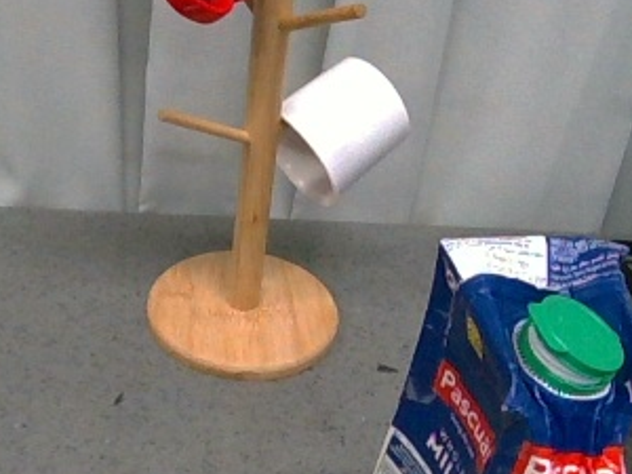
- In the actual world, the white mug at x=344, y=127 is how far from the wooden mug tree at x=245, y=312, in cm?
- ~14.4 cm
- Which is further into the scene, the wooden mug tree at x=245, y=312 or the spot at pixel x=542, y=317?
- the wooden mug tree at x=245, y=312
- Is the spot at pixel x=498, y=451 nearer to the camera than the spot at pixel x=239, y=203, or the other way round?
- the spot at pixel x=498, y=451
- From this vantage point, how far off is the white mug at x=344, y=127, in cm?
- ~50.7 cm
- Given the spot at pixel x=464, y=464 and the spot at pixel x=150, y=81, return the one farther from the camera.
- the spot at pixel x=150, y=81
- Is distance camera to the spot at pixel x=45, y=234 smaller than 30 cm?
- no
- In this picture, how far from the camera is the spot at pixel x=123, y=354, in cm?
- ~52.8 cm
